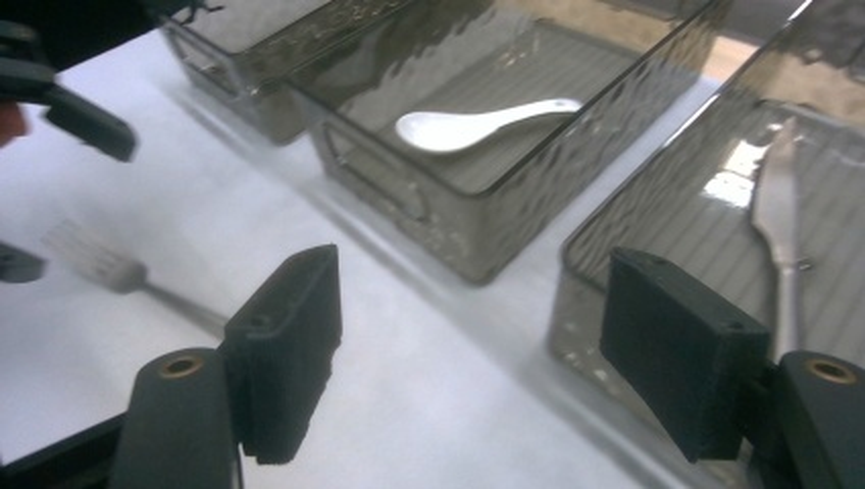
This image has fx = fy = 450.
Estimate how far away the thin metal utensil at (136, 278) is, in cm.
27.3
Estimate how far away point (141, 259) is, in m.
0.283
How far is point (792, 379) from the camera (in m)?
0.060
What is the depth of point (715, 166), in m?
0.280
